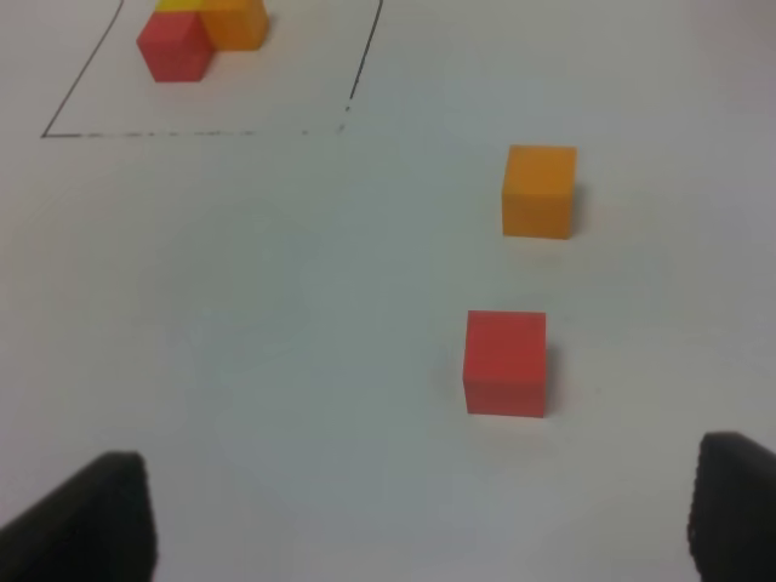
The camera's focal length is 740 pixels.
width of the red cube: 4 cm
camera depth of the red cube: 36 cm
